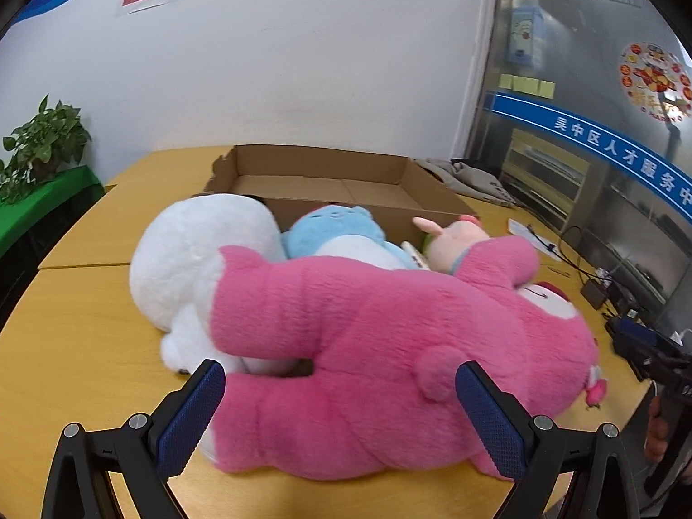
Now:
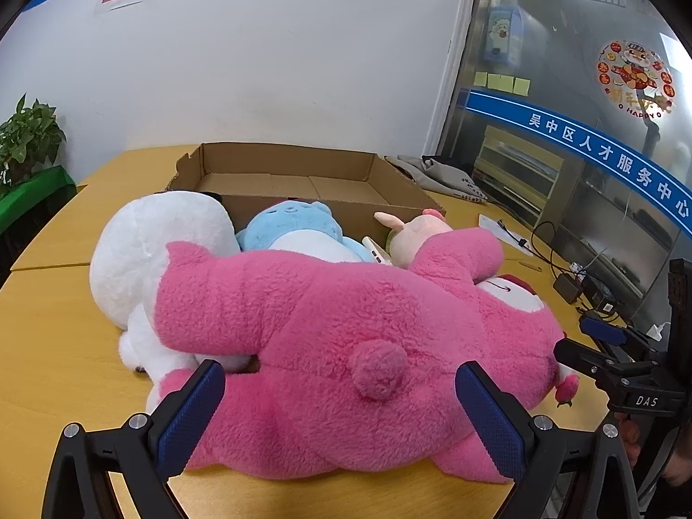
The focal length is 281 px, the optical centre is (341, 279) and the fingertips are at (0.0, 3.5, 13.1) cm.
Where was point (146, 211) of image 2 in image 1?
[193, 215]
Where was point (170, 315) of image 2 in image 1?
[228, 321]
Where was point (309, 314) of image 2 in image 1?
[373, 321]
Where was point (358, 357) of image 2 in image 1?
[425, 363]
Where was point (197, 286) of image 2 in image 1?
[256, 292]
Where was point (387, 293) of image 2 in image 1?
[446, 301]
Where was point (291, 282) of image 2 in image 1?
[352, 289]
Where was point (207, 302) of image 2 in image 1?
[266, 308]
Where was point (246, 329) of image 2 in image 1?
[305, 334]
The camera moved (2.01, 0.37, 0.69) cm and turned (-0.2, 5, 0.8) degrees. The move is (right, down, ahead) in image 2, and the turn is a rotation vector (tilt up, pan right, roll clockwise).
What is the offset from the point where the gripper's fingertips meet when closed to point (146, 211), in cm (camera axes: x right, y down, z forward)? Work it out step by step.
In image 1: (193, 215)
Lens distortion: too large to triangulate
Estimated depth ≈ 17.9 cm
Right of the camera ≈ -15.5 cm
Down from the camera ≈ -5.4 cm
Offset = (right, down, depth) − fingertips = (-15.5, -5.4, 17.9) − (0.0, 3.5, 13.1) = (-15.5, -8.9, 4.8) cm
Between the fingers? no
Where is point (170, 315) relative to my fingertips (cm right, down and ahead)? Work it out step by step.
In image 1: (228, 321)
Lens distortion: too large to triangulate
Estimated depth ≈ 14.0 cm
Right of the camera ≈ -10.0 cm
Down from the camera ≈ 2.1 cm
Offset = (right, down, depth) − fingertips = (-10.0, 2.1, 14.0) − (0.0, 3.5, 13.1) = (-10.0, -1.4, 0.9) cm
Between the fingers? no
